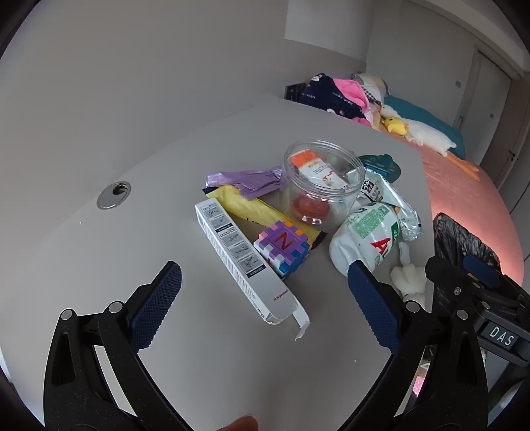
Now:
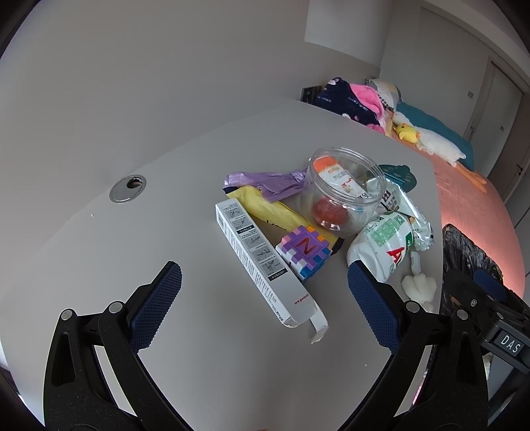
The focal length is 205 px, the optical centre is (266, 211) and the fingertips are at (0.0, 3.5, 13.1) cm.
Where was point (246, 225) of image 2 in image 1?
[224, 224]
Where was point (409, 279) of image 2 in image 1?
[398, 270]
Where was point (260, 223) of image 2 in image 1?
[239, 221]
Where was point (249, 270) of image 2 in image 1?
[229, 268]
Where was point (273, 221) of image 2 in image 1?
[253, 218]
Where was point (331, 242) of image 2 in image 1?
[311, 236]
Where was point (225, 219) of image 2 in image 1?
[204, 219]
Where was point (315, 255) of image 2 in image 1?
[293, 249]
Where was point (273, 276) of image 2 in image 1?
[251, 273]
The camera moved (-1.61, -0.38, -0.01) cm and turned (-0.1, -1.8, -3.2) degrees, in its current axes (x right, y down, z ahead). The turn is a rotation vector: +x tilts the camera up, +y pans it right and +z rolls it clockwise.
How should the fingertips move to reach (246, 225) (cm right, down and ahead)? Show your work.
In image 1: (224, 224)
Lens distortion: small
Without the rotation = (224, 224) rotated by (0.1, 1.8, 3.2) degrees = (230, 221)
Disparity in x = 230 - 246 = -16 px
Pixels from centre = 230 - 266 = -36 px
Depth = (focal length * move right - pixels from centre * move ahead) / disparity = (205 * (-1.61) - (-36) * (-0.01)) / (-16) = (-330.05 - 0.36) / (-16) = -330.41 / (-16) = 20.7 cm
Right of the camera = (x - centre x) * depth / focal length = (246 - 266) * 20.7 / 205 = -2.0 cm
Down from the camera = (y - centre y) * depth / focal length = (225 - 211) * 20.7 / 205 = 1.4 cm
From the fingertips = (right, down, depth) - fingertips = (-2.0, 1.4, 20.7) - (0.0, 3.5, 13.1) = (-2.0, -2.1, 7.6) cm
Between the fingers? no
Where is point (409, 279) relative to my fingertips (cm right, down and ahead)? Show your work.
In image 1: (398, 270)
Lens distortion: too large to triangulate
Depth: about 18.4 cm
Right of the camera: about 16.7 cm
Down from the camera: about 7.9 cm
From the fingertips = (right, down, depth) - fingertips = (16.7, 7.9, 18.4) - (0.0, 3.5, 13.1) = (16.7, 4.4, 5.3) cm
Between the fingers? no
